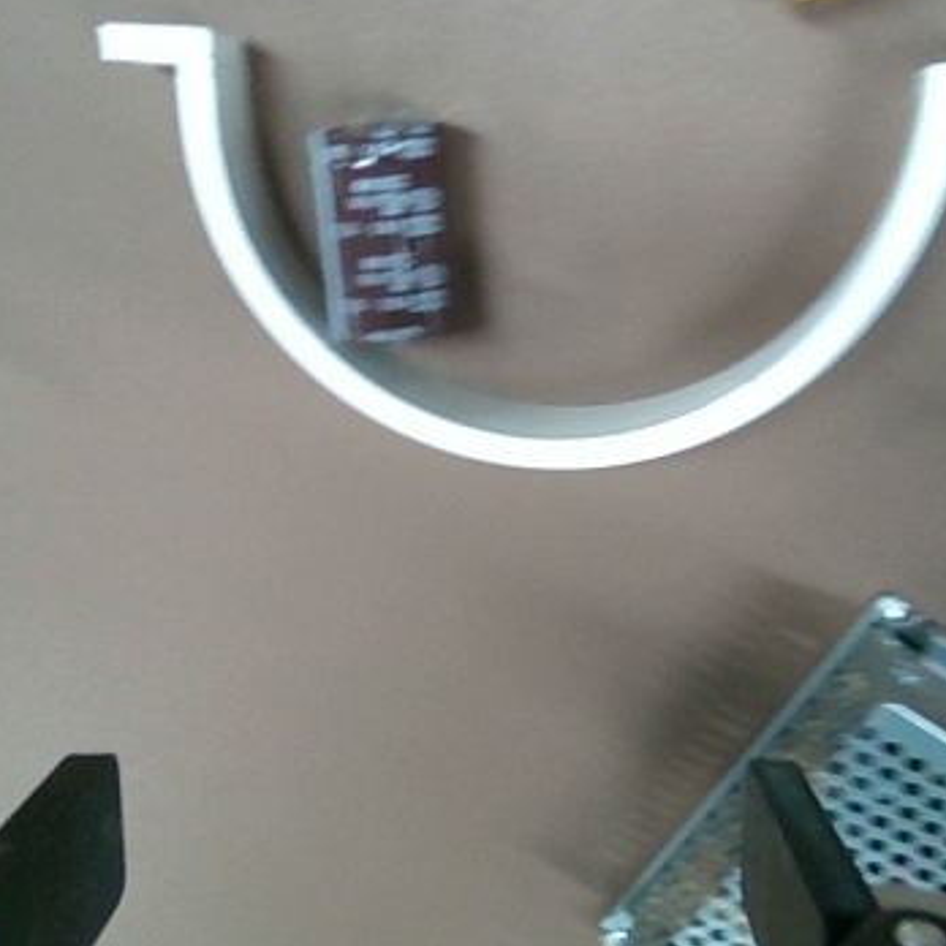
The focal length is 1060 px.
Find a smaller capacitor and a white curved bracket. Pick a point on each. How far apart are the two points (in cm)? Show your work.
Smaller capacitor: at (376, 172), depth: about 21.9 cm
White curved bracket: at (463, 419), depth: about 23.9 cm
Gap across the image: about 5.4 cm
Depth gap = 23.9 - 21.9 = 2.0 cm
Straight-line distance = sqrt(gap across the image^2 + depth gap^2) = sqrt(5.4^2 + 2.0^2) = 5.8 cm
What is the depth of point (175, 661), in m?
0.304
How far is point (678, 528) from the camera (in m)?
0.257
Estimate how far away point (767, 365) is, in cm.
22.0
